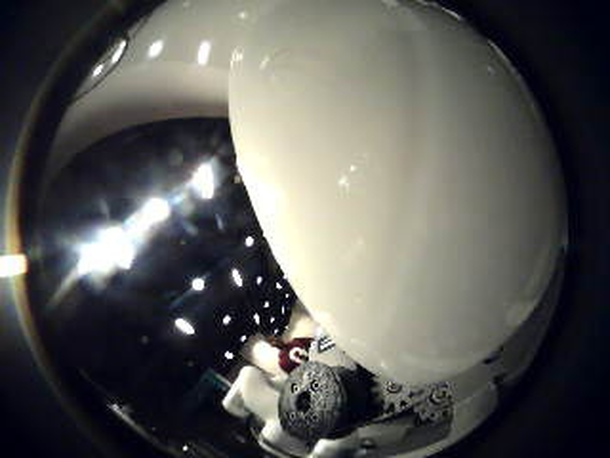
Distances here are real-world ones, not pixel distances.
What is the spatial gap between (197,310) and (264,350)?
2936mm

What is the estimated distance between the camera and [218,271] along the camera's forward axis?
356.1cm

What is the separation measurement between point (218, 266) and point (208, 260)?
359 mm

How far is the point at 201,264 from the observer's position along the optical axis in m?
3.10

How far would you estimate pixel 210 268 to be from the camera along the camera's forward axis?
3.35 meters

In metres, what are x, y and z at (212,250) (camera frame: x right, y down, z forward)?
(-2.395, 0.669, 3.353)

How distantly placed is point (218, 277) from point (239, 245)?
1136mm

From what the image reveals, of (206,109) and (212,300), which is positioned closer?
(206,109)

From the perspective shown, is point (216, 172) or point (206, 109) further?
point (216, 172)

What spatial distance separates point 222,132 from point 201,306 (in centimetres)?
458.8

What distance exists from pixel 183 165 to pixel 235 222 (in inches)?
79.60

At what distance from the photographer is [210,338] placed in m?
3.28

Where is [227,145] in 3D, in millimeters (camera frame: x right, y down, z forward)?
(-1913, -1996, 3064)

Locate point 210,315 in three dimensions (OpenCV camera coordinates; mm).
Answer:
(-2793, 2706, 3360)

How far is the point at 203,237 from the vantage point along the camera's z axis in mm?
3072

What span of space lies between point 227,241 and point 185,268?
4.375 feet

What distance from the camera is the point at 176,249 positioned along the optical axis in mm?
2527

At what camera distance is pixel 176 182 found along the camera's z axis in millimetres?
2271

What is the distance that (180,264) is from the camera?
262.4 centimetres

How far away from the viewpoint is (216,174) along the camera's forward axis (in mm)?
3033
